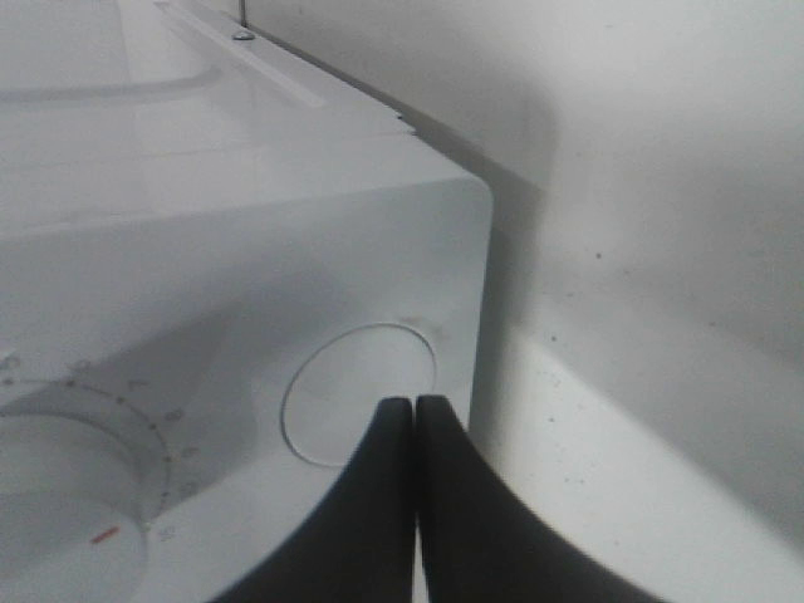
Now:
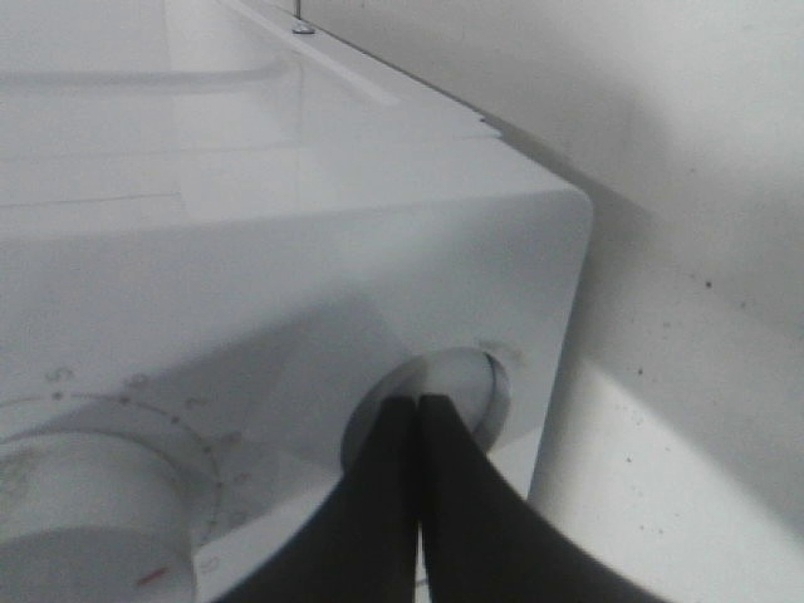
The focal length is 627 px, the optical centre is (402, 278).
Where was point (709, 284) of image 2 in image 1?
[599, 255]
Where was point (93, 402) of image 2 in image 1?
[42, 388]
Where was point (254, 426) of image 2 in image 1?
[195, 404]
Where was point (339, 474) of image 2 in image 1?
[282, 444]
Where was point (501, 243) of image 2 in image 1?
[412, 227]
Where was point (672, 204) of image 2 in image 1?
[567, 185]
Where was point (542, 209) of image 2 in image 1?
[447, 195]
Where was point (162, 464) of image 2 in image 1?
[111, 441]
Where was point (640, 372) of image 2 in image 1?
[553, 338]
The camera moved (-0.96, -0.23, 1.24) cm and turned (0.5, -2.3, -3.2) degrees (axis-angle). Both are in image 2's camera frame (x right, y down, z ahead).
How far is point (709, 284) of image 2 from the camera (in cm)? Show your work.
Same point in image 1: (599, 255)
Lens distortion: small
Without the rotation = (599, 255) rotated by (-0.5, 2.3, 3.2) degrees = (628, 272)
Shift in x = 628 - 709 = -81 px
Pixels from centre = 628 - 402 = 226 px
Depth = (focal length × move right - pixels from centre × move ahead) / shift = (627 × (-0.96) - 226 × 1.24) / (-81) = (-601.92 - 280.24) / (-81) = -882.16 / (-81) = 10.9 cm
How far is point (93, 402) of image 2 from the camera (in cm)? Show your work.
Same point in image 1: (42, 388)
Lens distortion: small
Without the rotation = (42, 388) rotated by (-0.5, 2.3, 3.2) degrees = (69, 372)
Shift in y = 372 - 402 = -30 px
Pixels from centre = 372 - 278 = 94 px
Depth = (focal length × move down - pixels from centre × move ahead) / shift = (627 × (-0.23) - 94 × 1.24) / (-30) = (-144.21 - 116.56) / (-30) = -260.77 / (-30) = 8.7 cm
